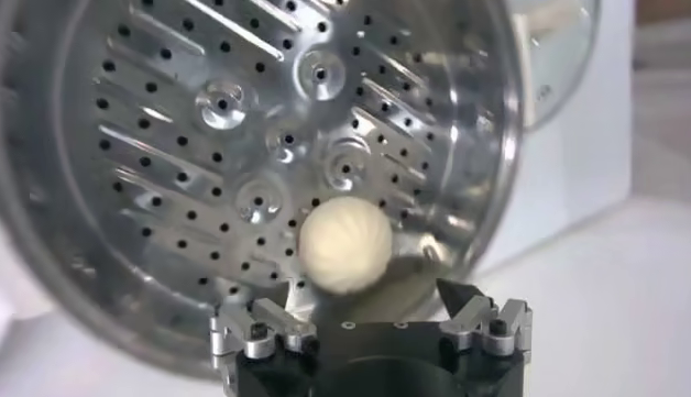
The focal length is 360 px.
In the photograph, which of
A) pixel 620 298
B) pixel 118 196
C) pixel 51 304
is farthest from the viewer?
pixel 620 298

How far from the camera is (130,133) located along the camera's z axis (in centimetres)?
23.0

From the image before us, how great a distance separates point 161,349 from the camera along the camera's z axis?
20.3 cm

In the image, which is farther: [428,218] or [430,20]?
[428,218]

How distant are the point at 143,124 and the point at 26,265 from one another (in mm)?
101

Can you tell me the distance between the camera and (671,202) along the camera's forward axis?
601 mm

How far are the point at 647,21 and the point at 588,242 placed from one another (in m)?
1.011

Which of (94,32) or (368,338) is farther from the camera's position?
(94,32)

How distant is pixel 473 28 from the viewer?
0.817 ft

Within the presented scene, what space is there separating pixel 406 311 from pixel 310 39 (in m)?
0.210

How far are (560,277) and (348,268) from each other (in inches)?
16.14

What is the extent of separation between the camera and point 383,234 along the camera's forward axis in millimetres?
269

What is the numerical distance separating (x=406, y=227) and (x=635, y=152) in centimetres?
78.5

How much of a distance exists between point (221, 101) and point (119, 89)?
0.059m

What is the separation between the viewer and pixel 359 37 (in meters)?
0.267

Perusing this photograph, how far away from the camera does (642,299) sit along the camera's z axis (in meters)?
0.443

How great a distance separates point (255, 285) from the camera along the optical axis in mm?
289

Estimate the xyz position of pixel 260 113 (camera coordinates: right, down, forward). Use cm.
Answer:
(-6.0, -5.9, 25.5)

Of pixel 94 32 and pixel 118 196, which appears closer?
pixel 94 32

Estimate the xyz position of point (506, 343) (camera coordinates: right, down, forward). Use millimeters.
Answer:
(65, 58, 143)

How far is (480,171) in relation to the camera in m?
0.278

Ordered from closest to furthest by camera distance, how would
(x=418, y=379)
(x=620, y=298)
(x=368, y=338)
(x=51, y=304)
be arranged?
(x=418, y=379) < (x=368, y=338) < (x=51, y=304) < (x=620, y=298)

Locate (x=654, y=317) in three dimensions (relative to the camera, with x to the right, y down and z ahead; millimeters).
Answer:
(363, 140, 415)
